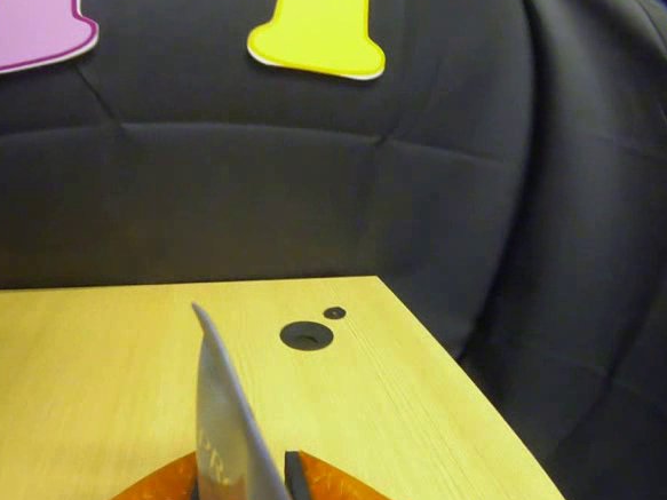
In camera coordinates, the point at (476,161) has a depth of 485 mm.
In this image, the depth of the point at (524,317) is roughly 545 mm.
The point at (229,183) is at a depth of 388 mm.
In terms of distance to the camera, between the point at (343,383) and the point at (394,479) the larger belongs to the point at (343,383).
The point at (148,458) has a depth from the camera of 188 mm.
